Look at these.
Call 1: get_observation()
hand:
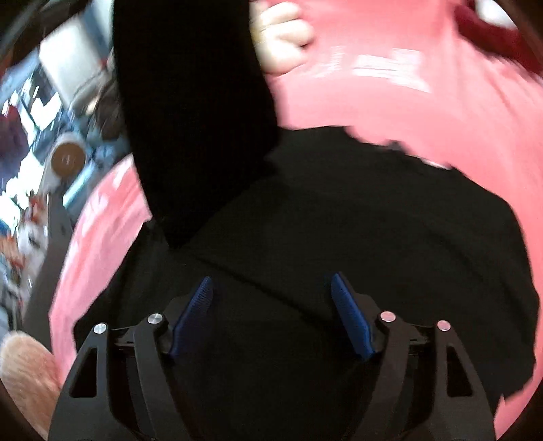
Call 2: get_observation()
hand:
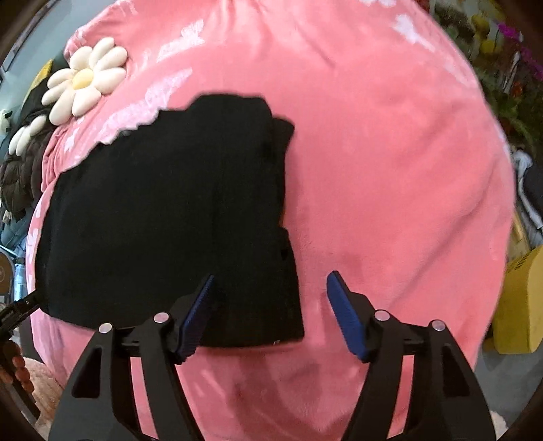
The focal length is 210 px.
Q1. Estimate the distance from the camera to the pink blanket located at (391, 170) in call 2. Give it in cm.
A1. 17

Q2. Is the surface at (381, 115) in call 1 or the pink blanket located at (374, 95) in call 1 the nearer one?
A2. surface at (381, 115) in call 1

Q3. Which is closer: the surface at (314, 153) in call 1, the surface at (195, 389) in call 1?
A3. surface at (195, 389) in call 1

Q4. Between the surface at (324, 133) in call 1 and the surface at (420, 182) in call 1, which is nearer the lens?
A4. surface at (420, 182) in call 1

